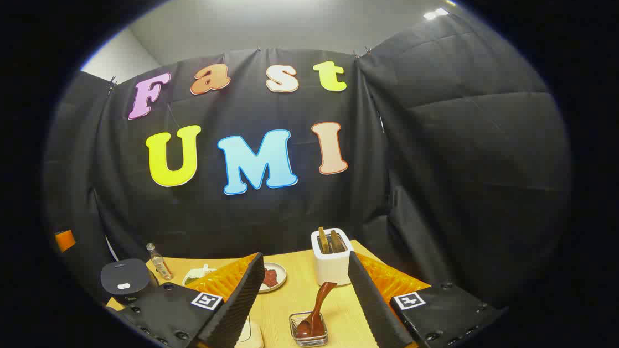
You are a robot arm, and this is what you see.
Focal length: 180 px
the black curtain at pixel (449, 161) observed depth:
0.56 m
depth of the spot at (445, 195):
0.60 m
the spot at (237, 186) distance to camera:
0.79 m
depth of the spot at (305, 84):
0.88 m
